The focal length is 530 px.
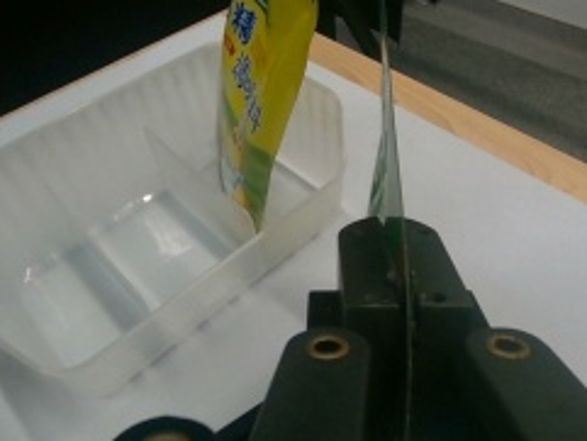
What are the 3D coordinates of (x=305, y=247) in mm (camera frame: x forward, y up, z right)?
(378, -19, 9)

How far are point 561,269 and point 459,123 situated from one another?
18.9 cm

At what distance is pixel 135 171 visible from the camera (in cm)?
40.8

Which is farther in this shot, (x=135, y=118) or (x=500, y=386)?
(x=135, y=118)

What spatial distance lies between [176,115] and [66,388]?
0.667 feet

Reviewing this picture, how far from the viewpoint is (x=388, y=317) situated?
7.9 centimetres

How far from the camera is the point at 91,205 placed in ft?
1.303

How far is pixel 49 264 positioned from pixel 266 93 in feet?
0.726

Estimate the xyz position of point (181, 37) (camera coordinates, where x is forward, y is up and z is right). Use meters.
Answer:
(0.605, 0.203, -0.123)

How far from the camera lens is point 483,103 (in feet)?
4.901

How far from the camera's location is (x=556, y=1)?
157.4cm

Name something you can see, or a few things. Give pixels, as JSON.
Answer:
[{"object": "pouch", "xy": [383, 123]}]

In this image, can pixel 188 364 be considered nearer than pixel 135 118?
Yes

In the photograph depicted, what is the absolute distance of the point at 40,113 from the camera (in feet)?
1.747

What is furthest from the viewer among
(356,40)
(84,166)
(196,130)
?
(356,40)

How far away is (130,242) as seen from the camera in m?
0.400

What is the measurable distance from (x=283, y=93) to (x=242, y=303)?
0.501 ft

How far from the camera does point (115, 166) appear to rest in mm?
396
